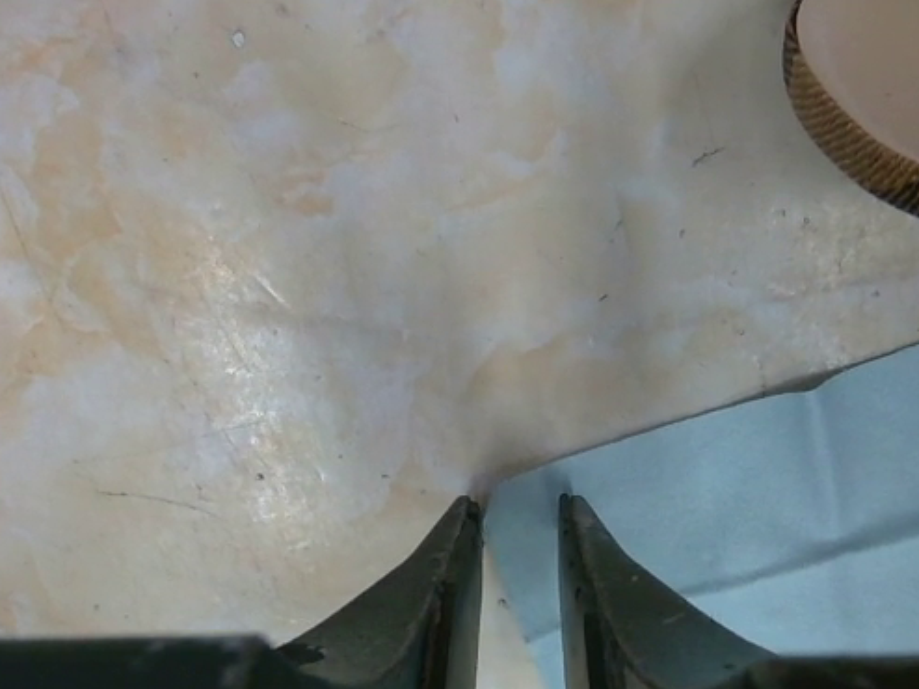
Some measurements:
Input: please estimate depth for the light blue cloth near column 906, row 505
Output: About 151 mm
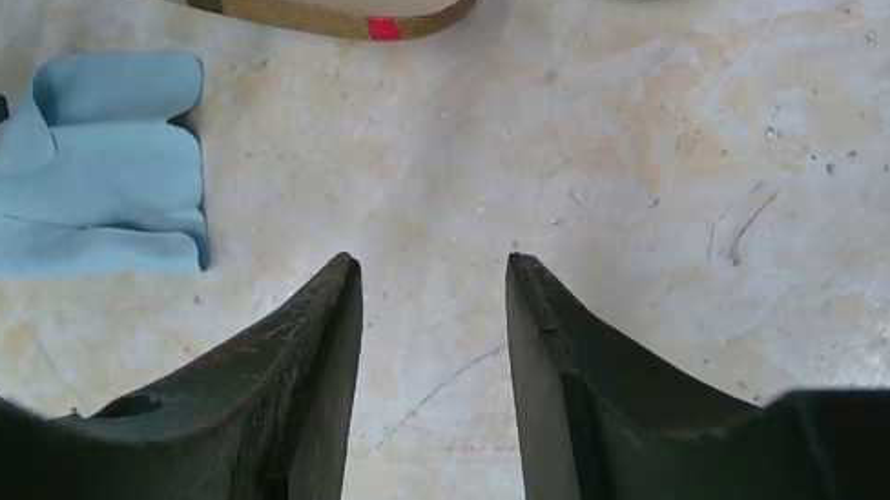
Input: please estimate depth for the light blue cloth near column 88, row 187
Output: About 322 mm
